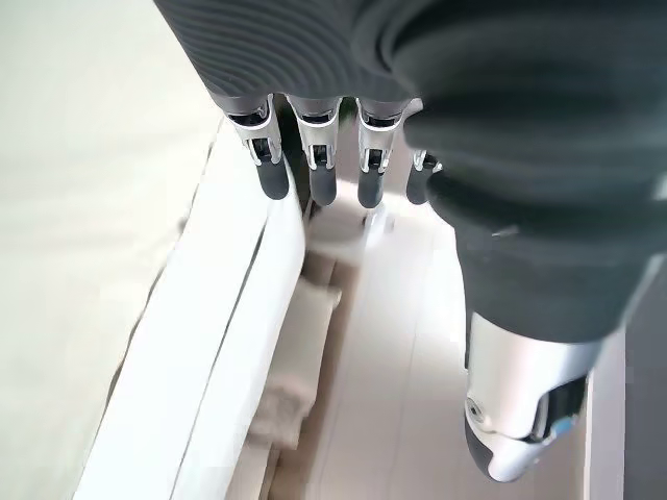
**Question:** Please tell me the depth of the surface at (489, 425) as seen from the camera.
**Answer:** 0.116 m.

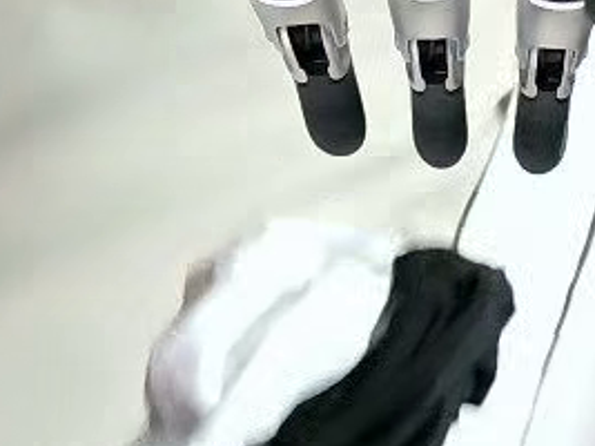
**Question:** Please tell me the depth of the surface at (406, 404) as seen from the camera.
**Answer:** 0.504 m.

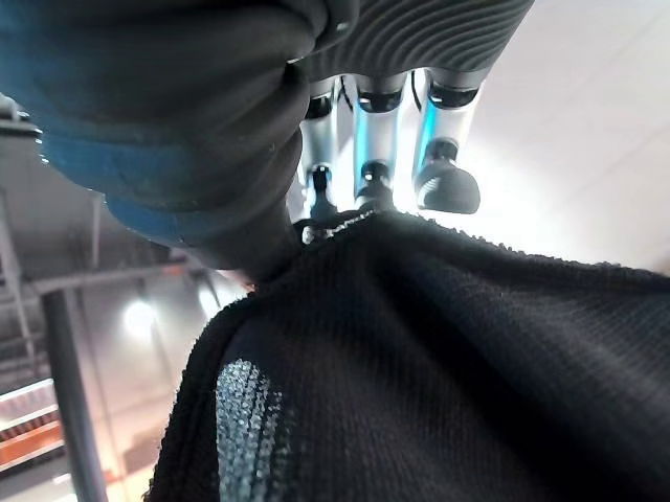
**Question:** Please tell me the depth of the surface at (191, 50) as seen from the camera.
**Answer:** 0.045 m.

